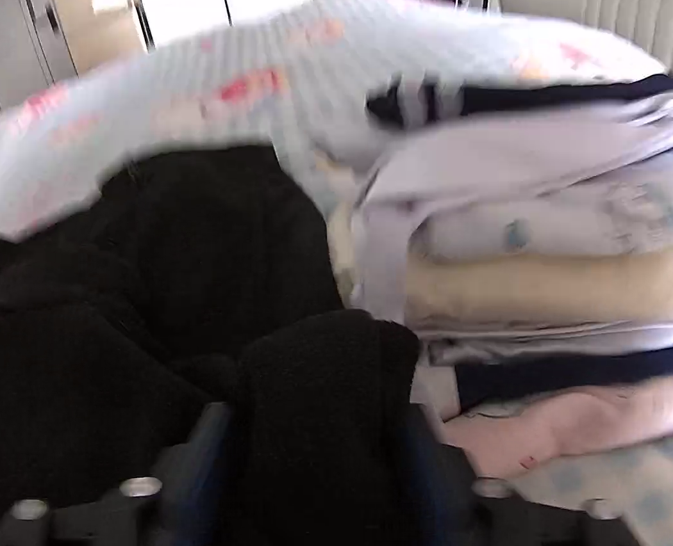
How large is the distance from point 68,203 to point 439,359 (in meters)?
0.430

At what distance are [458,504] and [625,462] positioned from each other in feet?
0.359

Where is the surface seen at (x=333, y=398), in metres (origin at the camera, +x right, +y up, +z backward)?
(-0.001, -0.034, -0.104)

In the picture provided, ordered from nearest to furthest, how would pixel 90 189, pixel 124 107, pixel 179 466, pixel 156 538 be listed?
pixel 156 538, pixel 179 466, pixel 90 189, pixel 124 107

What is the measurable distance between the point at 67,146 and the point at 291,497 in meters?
0.644

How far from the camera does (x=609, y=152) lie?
0.126 metres

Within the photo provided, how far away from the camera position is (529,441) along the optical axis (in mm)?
130

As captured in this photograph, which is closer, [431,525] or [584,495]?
[431,525]

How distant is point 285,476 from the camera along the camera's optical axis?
0.093m

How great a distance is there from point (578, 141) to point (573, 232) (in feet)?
0.125

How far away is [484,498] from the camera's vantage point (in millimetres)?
65

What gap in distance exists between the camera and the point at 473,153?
0.471 feet

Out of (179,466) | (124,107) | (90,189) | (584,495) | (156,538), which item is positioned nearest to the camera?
(156,538)

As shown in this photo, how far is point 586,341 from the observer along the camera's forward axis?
0.449 ft

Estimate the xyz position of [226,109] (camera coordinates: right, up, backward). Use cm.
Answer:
(-13.6, 21.3, -46.2)

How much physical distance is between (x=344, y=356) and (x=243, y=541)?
0.059 metres

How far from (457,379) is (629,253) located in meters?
0.089

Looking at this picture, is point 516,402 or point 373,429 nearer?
point 373,429

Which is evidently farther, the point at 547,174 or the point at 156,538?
the point at 547,174

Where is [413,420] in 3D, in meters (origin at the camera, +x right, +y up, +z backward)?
(0.020, -0.038, -0.097)

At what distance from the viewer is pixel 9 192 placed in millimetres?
447

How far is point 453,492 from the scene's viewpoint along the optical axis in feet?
0.224

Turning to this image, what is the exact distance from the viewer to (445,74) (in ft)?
1.368
